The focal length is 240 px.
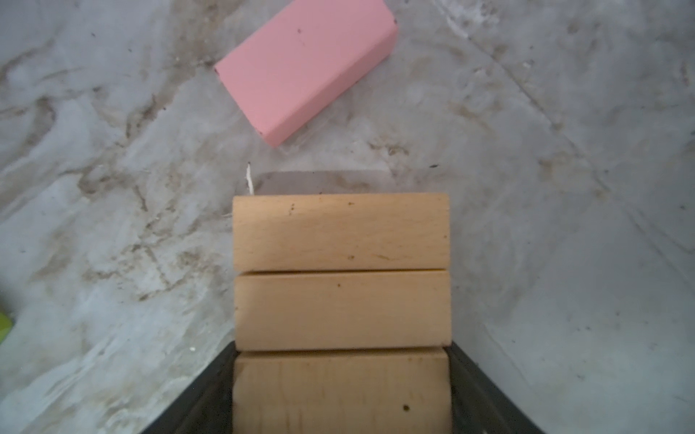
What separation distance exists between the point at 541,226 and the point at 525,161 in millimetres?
25

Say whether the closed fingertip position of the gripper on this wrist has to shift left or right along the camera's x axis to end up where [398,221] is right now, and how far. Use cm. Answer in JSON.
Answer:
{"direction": "right", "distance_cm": 2.0}

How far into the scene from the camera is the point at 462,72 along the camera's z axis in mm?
97

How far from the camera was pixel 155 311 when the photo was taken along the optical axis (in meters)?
0.099

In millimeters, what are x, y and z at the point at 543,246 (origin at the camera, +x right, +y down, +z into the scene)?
(80, 12, 97)

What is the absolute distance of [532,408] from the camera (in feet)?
0.319

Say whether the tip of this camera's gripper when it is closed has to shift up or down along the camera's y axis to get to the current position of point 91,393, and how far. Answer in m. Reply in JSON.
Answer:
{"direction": "down", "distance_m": 0.018}

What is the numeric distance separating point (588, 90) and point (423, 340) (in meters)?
0.112

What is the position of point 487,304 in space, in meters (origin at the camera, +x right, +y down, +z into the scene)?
(0.058, 0.034, 0.097)

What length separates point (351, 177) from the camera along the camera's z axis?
0.098 m

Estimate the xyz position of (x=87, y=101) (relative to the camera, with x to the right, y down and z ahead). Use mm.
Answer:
(-104, -43, 99)

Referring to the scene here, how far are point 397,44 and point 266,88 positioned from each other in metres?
0.055

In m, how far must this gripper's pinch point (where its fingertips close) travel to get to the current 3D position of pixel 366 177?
0.065

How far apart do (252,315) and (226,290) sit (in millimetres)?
22

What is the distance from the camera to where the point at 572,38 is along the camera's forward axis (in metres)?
0.097

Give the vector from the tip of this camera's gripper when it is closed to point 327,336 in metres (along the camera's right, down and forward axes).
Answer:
(-0.004, -0.012, -0.011)

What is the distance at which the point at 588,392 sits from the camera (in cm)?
9.7

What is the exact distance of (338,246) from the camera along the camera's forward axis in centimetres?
8.4

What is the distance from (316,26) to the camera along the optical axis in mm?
84

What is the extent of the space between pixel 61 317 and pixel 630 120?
241mm

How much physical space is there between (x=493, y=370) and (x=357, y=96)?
11.7 cm

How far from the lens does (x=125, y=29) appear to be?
0.099 m
